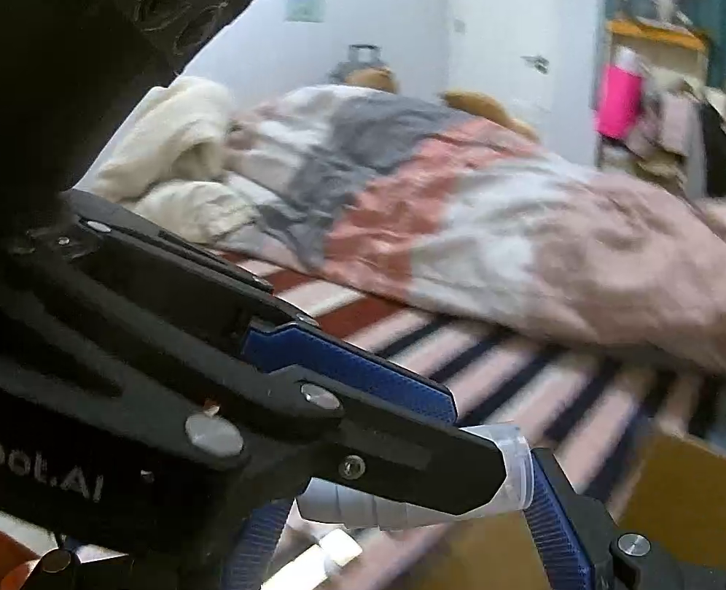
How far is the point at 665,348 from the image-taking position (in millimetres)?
417

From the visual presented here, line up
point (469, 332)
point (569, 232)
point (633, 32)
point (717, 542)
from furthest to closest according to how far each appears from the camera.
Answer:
point (633, 32) > point (469, 332) > point (569, 232) > point (717, 542)

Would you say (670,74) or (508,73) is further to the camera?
(508,73)

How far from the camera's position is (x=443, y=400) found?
106 mm

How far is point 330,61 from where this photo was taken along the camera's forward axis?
8.282ft

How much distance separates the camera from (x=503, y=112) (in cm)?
78.7

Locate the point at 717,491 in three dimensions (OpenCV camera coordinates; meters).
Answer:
(0.152, 0.081, 0.134)

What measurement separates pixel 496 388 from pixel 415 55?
3.085 meters

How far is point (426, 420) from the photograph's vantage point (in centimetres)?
7.9

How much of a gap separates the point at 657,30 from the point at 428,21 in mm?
1650

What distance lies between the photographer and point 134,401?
4.7cm

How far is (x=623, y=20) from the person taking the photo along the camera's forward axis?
6.324 feet

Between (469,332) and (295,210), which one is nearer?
(469,332)

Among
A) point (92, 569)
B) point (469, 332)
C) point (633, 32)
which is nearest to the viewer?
point (92, 569)

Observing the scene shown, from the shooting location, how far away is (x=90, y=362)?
0.153 ft

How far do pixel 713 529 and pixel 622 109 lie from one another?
2519mm

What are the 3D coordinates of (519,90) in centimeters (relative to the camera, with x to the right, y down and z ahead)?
(107.0, -148.4, 282.6)

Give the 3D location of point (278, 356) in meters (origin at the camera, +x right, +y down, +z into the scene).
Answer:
(-0.020, 0.014, 0.104)

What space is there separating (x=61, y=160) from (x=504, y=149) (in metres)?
0.739

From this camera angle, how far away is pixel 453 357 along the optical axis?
49.1 cm

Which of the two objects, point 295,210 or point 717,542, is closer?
point 717,542

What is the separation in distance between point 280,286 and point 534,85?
9.351ft
